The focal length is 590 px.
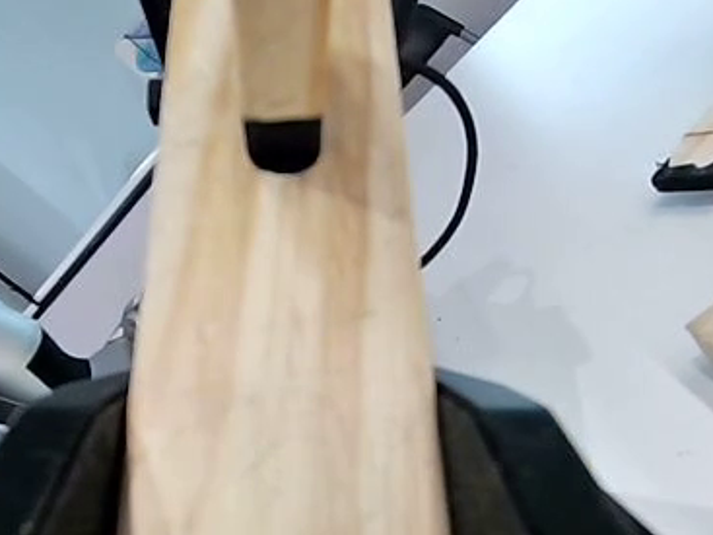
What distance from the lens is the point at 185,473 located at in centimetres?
7.0

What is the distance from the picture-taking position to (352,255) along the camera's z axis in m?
0.093

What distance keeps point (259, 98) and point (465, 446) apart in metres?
0.058

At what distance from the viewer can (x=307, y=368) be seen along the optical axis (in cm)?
8.1

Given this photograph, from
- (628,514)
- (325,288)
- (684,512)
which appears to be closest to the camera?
(628,514)

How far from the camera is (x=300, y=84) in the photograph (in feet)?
0.297

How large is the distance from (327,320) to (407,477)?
0.025 m

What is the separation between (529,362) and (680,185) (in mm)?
107

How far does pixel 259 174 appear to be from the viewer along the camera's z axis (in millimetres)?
99

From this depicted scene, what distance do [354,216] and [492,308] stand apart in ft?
0.921

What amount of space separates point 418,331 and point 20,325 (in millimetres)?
337

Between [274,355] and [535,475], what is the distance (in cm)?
3.7

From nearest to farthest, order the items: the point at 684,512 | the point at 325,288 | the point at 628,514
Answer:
the point at 628,514
the point at 325,288
the point at 684,512

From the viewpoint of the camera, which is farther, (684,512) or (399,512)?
(684,512)

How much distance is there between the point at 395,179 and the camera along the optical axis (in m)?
0.103

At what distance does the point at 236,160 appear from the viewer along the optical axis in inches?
3.95

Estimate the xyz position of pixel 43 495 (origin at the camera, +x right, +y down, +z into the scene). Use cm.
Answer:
(-3.1, 2.3, 5.3)

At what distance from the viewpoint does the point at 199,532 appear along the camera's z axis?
0.217 feet

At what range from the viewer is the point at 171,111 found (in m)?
0.108

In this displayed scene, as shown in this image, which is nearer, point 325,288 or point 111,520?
point 111,520

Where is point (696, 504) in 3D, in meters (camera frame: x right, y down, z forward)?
(0.109, 0.077, 0.200)

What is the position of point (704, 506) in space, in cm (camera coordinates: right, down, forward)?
(11.0, 7.7, 19.8)
